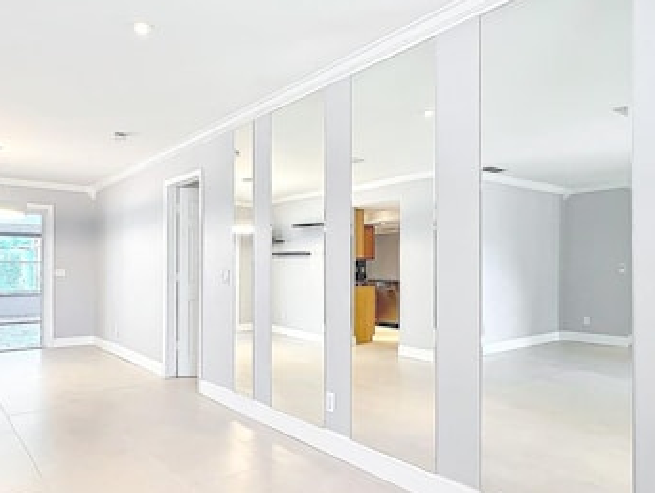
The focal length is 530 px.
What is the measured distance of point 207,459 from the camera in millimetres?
3398

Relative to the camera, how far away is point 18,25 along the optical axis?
9.33 feet

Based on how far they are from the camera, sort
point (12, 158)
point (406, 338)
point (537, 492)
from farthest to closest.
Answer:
1. point (12, 158)
2. point (406, 338)
3. point (537, 492)

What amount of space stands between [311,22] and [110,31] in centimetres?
113

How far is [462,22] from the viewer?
2.83 meters

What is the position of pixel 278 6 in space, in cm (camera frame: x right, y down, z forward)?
(-26, -122, 278)

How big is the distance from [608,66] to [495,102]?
1.72 feet

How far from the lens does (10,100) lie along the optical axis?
161 inches

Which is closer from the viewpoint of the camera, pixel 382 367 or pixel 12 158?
pixel 382 367

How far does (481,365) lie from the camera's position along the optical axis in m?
2.73

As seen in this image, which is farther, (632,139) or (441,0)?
(441,0)

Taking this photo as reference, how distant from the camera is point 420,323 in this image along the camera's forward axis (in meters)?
3.12

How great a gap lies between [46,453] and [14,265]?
11975 mm

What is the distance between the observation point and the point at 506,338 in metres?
2.78

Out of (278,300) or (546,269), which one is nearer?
(546,269)

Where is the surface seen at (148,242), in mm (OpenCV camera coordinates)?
(-2242, -41, 6460)

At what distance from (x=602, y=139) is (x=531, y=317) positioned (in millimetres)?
917

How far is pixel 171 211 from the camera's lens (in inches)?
235

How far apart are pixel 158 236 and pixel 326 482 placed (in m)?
3.97

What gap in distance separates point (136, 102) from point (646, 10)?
345 cm

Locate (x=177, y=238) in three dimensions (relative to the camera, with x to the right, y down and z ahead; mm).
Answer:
(-1730, -80, 5950)

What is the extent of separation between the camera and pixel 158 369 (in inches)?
240

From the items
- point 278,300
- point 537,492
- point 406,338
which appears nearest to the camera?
point 537,492
